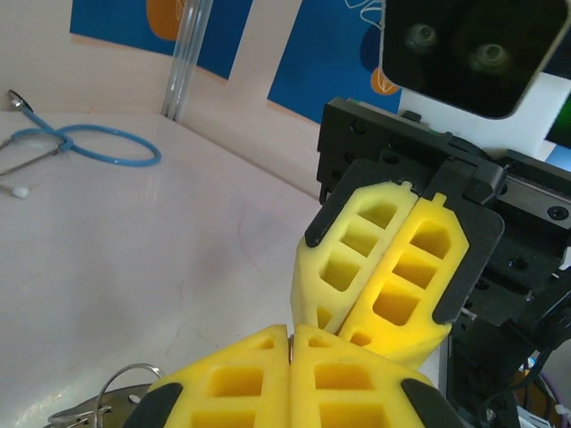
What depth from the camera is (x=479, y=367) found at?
38.5 cm

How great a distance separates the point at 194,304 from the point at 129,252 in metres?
0.09

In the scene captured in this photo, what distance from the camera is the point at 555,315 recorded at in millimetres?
331

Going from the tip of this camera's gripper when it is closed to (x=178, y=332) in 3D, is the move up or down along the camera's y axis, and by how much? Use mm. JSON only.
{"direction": "down", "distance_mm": 66}

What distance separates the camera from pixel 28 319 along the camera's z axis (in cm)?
25.5

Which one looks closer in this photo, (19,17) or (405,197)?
(405,197)

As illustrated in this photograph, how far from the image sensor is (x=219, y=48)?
0.81 m

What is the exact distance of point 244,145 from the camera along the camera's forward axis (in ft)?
2.72

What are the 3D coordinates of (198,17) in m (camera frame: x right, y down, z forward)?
(-0.201, -0.449, 0.797)

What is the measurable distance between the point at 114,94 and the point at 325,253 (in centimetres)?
78.0

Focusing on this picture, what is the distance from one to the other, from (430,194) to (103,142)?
58.4 centimetres

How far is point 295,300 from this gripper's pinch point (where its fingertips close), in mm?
19

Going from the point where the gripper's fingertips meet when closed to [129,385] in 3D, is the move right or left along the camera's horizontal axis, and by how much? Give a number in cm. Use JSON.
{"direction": "left", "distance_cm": 11.0}

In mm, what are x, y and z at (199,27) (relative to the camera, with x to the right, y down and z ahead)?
(-201, -432, 807)

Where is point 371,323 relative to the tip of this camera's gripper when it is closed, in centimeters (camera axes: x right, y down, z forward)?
(2.2, -0.4, 0.4)

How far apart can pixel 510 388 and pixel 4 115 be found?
2.491 ft

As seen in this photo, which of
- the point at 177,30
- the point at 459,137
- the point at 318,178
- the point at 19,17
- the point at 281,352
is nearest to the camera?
the point at 281,352

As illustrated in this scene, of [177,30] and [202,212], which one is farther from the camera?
[177,30]

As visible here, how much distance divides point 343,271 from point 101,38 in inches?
29.23

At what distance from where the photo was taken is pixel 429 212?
11.0cm

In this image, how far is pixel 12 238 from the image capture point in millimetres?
318

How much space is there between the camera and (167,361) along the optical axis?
0.880ft

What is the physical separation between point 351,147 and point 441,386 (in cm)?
32.9

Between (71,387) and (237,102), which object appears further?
(237,102)

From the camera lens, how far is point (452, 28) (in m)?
0.09

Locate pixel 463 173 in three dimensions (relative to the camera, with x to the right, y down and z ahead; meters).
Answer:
(0.058, -0.013, 0.115)

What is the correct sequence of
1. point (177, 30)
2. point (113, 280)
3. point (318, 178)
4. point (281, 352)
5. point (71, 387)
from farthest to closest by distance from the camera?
point (177, 30)
point (113, 280)
point (71, 387)
point (318, 178)
point (281, 352)
